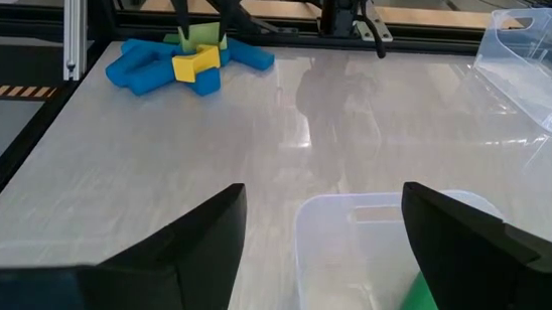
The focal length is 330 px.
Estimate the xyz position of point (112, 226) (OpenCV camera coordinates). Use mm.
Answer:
(-140, 61, 287)

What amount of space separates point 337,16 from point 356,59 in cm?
7.1

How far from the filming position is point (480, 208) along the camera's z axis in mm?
216

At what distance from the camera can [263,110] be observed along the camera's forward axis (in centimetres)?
40.3

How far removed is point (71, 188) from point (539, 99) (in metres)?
0.54

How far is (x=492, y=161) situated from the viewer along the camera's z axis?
0.35 metres

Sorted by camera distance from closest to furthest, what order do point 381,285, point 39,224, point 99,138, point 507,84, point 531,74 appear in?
point 381,285 → point 39,224 → point 99,138 → point 531,74 → point 507,84

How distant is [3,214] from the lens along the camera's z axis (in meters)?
0.29

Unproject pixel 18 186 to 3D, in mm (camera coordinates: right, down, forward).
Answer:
(-238, 29, 313)

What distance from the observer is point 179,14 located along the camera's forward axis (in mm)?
370

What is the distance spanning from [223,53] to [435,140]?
0.992ft

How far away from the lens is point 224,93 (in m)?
0.42

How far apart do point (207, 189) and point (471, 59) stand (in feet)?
1.54

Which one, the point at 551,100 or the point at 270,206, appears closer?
the point at 270,206

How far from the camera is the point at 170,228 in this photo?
0.238ft

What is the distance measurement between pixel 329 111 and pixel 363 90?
0.07m

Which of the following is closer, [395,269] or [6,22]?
[395,269]

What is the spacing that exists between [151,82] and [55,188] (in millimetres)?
162

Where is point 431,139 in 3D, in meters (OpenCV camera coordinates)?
(0.184, -0.018, 0.375)

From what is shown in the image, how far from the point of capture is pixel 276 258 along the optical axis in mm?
272

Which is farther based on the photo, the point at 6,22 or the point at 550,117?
the point at 6,22

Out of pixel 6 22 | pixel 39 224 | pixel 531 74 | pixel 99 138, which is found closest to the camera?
pixel 39 224

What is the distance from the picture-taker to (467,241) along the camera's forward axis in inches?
2.79
